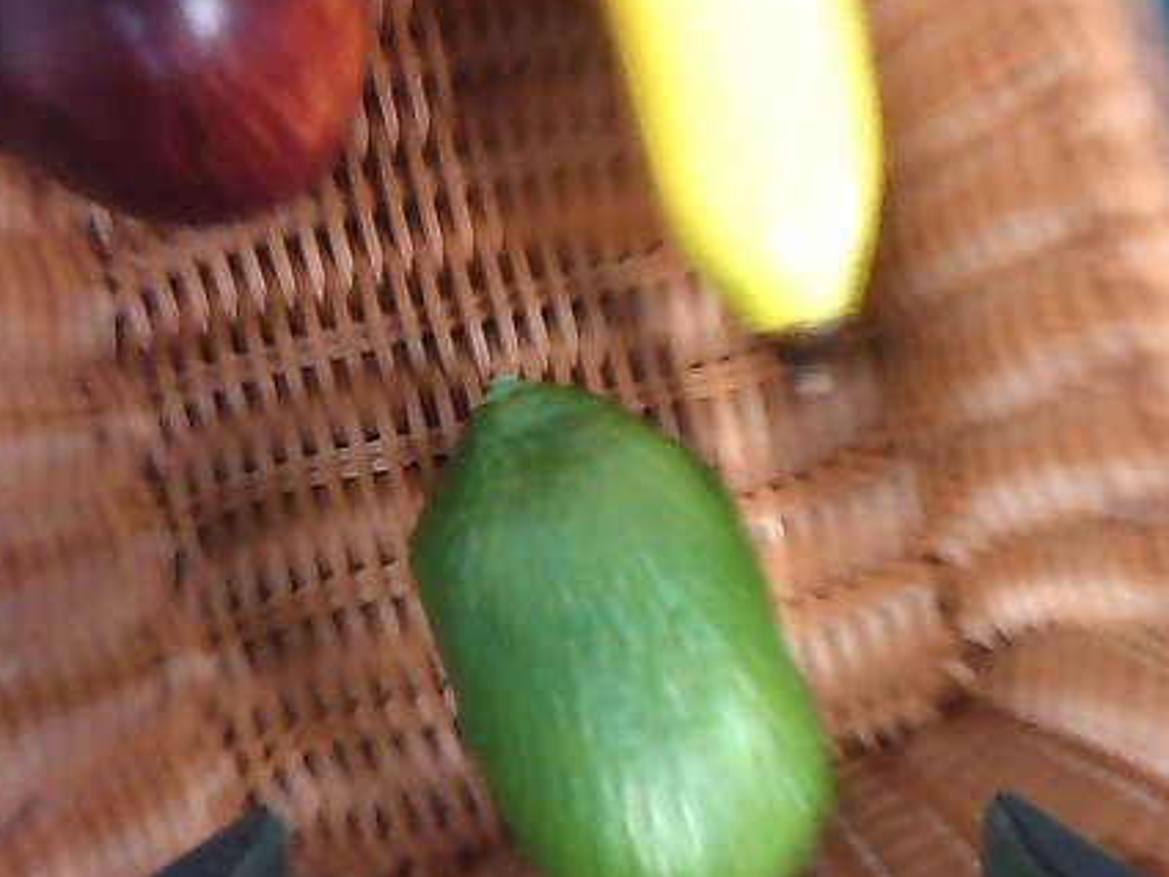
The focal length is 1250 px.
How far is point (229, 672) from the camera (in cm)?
21.6
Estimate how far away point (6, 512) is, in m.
0.183
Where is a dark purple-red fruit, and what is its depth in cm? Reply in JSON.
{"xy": [144, 34], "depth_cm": 16.4}
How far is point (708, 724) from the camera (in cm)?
16.3
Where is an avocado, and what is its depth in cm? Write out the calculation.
Pixel: (639, 727)
Opposite edges: (460, 718), (768, 599)
Apparent size = sqrt((768 - 460)^2 + (718 - 599)^2) = 330 px
True size: about 4.6 cm
Depth = focal length * true size / apparent size = 1250 * 4.6 / 330 = 17.4 cm
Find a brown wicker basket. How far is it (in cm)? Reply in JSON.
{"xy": [103, 465], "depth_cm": 20.5}
